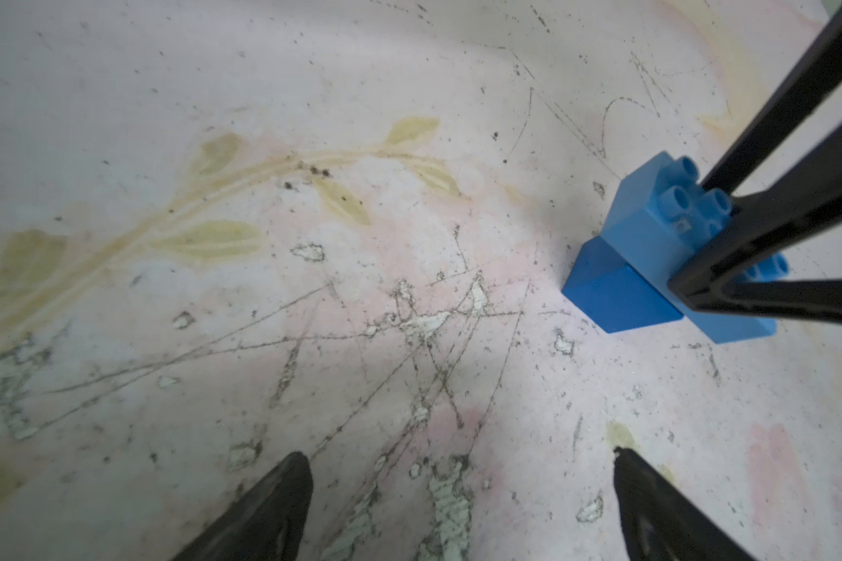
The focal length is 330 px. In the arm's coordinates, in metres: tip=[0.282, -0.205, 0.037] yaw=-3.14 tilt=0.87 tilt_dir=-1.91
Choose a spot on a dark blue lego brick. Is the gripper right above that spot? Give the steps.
Dark blue lego brick: pixel (606, 289)
Going straight down, the gripper lands at: (437, 458)
Error right in the image ≈ 0.065 m
Error up in the image ≈ 0.059 m
Image right, in the arm's axes = (cos(yaw), sin(yaw)) = (cos(-3.14), sin(-3.14)) = (-1.000, -0.002)
Image up, in the arm's axes = (-sin(yaw), cos(yaw)) = (0.002, -1.000)
Move = error right * image right + error up * image up = 0.065 * (-1.000, -0.002) + 0.059 * (0.002, -1.000) = (-0.065, -0.059) m
Goal = tip + move = (0.282, -0.205) + (-0.065, -0.059) = (0.217, -0.264) m
Length of the move = sqrt((-0.065)^2 + (-0.059)^2) = 0.088 m
Lined up (within 0.02 m)? 0.088 >= 0.02, so no
